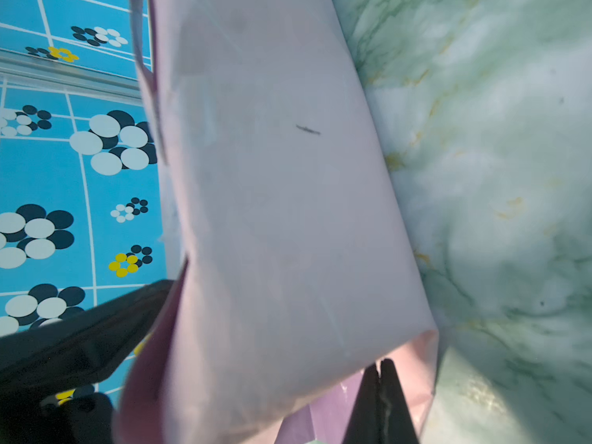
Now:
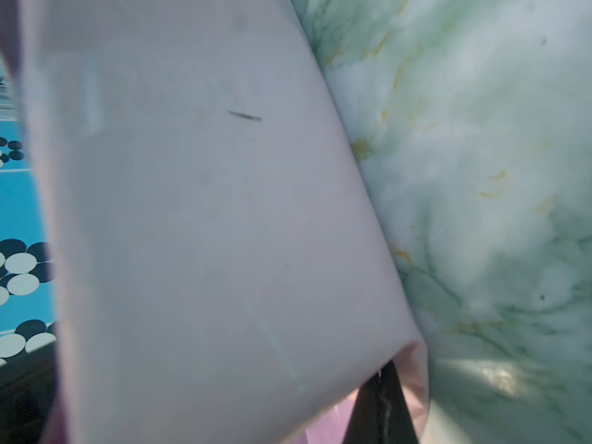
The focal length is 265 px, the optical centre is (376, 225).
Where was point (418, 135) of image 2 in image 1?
[447, 158]
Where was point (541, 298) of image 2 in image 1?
[541, 304]
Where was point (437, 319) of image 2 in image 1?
[449, 316]
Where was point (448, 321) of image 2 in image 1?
[459, 318]
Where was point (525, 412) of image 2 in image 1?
[519, 397]
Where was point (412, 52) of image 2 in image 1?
[449, 88]
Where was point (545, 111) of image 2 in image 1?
[557, 155]
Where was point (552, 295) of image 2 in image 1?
[550, 302]
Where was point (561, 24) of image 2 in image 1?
[576, 89]
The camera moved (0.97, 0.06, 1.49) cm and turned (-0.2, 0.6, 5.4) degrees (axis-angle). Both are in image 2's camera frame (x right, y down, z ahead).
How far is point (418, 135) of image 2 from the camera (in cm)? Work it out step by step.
In image 1: (447, 158)
Lens distortion: small, but non-square pixels can throw off triangulation
Depth by eye ~ 8.2 cm
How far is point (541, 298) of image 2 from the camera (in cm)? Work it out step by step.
In image 1: (541, 304)
Lens distortion: small
Without the rotation = (541, 304) rotated by (0.2, -0.6, -5.4) degrees = (544, 287)
Disparity in y = 287 - 298 = -11 px
Pixels from centre = 287 - 225 = 62 px
Depth = (focal length * move down - pixels from centre * move ahead) / disparity = (265 * 0.06 - 62 * 1.49) / (-11) = (15.9 - 92.38) / (-11) = -76.48 / (-11) = 7.0 cm
